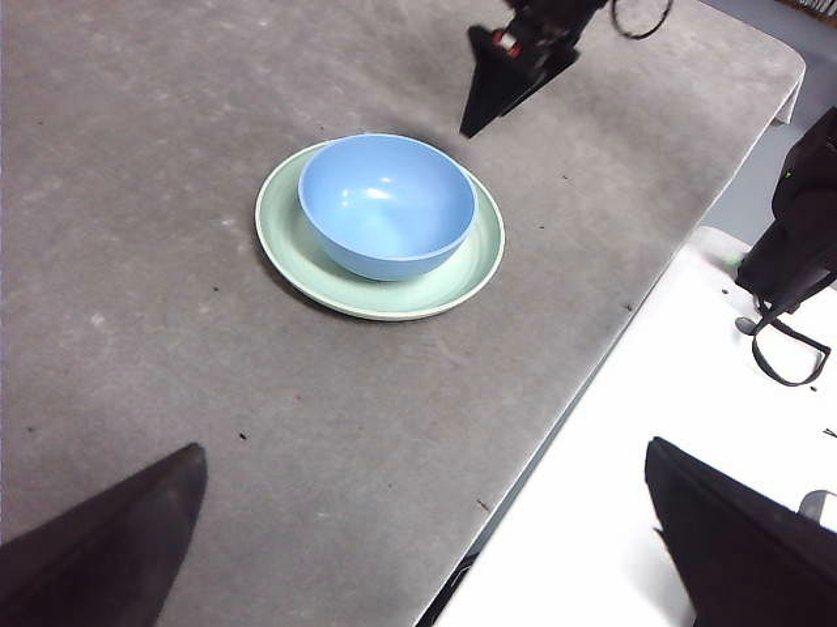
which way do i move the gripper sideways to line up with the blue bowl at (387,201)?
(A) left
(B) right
A

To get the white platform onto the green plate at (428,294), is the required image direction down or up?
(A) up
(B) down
A

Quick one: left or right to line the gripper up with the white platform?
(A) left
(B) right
B

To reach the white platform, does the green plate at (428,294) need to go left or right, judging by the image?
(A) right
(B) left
A

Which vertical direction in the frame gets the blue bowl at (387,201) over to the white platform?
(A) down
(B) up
A

